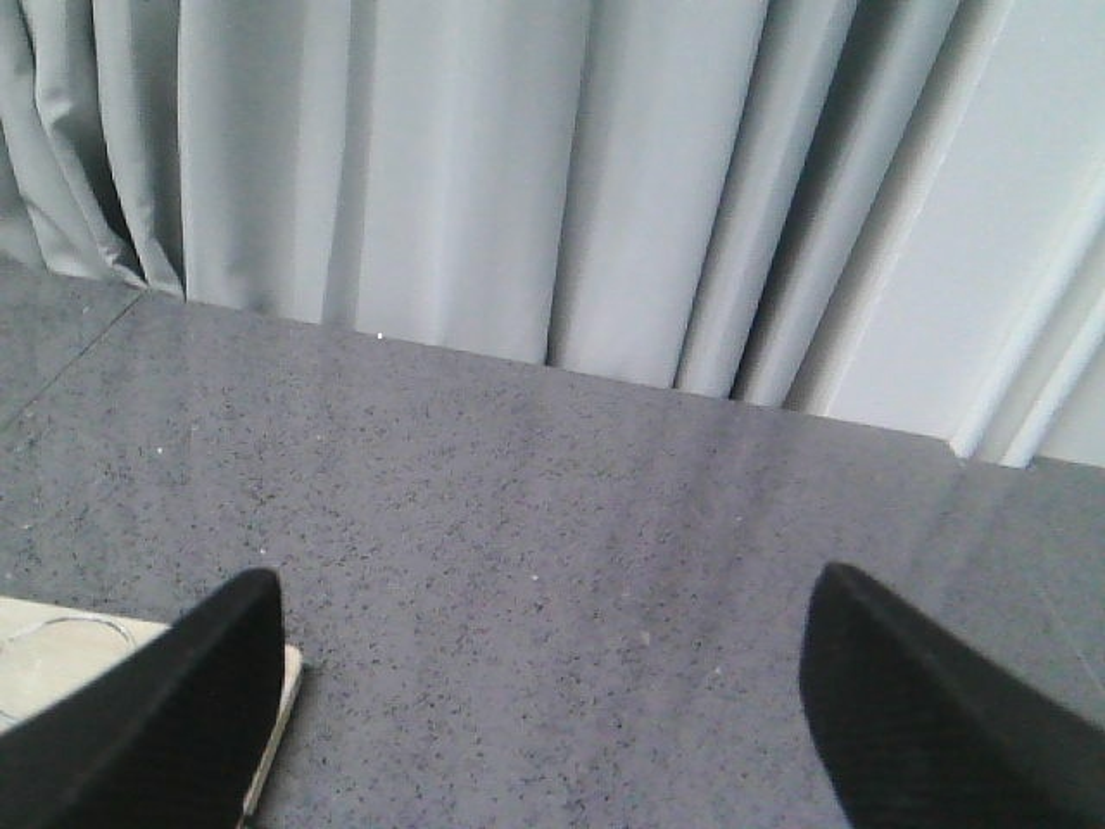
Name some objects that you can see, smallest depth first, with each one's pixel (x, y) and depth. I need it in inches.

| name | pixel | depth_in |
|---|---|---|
| beige board | [47, 653] | 14.6 |
| white curtain | [691, 196] | 24.5 |

